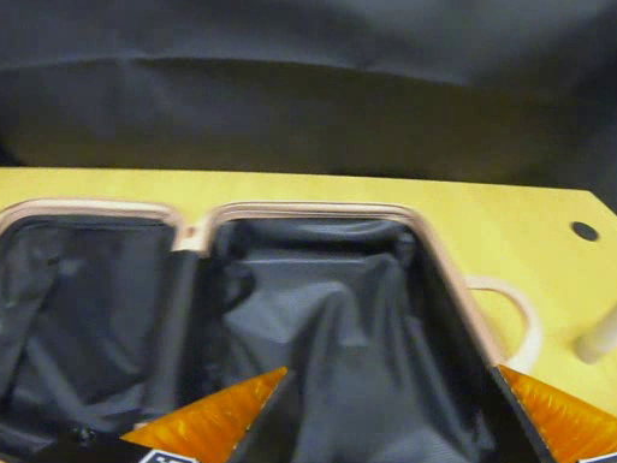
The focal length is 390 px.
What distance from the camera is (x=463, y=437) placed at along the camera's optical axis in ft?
0.694

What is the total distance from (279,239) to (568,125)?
460mm

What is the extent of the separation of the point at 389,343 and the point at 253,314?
0.111 meters

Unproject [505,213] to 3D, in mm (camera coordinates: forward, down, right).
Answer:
(479, -27, 273)

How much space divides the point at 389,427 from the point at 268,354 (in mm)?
104

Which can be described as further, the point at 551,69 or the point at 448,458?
the point at 551,69

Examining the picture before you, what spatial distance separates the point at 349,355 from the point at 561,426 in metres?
0.207

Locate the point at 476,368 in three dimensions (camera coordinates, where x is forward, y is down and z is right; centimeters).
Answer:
(22.0, 10.6, 10.6)

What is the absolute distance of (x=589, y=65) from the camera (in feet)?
1.256

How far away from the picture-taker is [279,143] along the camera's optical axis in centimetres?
45.9

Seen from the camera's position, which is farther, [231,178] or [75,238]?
[231,178]

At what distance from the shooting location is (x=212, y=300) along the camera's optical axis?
0.945 feet

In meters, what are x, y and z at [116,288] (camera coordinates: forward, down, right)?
(0.282, 0.052, -0.160)

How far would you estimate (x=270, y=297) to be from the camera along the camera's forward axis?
31.3 cm

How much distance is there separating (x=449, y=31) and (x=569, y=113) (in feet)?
0.801

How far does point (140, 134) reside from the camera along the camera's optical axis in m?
0.435

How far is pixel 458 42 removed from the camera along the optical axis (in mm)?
373

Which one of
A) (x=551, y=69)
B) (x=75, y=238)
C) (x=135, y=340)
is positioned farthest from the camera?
(x=551, y=69)

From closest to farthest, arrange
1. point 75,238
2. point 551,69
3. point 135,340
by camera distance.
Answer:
point 135,340 → point 75,238 → point 551,69

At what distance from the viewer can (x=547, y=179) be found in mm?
519

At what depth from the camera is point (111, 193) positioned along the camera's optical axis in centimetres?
45.3

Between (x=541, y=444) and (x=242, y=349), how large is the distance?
0.753 feet

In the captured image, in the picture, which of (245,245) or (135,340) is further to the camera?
(245,245)
